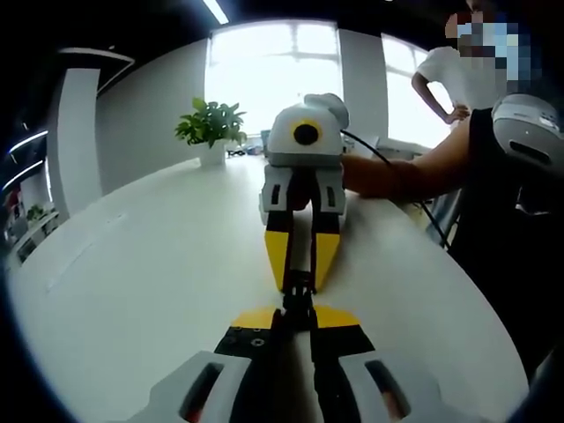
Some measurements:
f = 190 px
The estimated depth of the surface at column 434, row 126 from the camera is 1.8 m.
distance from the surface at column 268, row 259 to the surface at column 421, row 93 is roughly 1.0 m
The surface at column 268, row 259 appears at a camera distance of 0.2 m.
